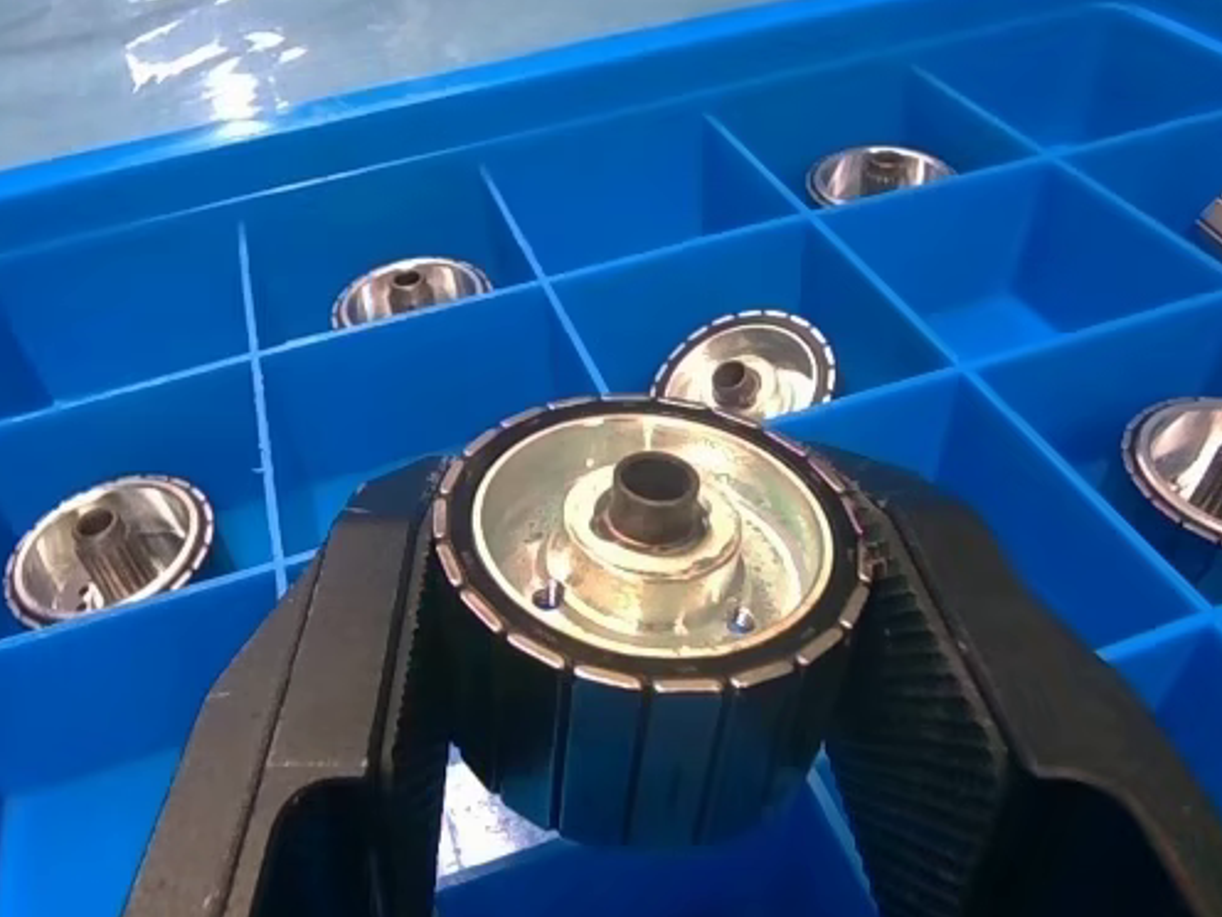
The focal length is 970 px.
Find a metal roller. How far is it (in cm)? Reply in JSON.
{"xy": [659, 568], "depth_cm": 7.3}
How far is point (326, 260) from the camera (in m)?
0.22
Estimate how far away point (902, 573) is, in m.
0.07
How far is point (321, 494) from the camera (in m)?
0.19
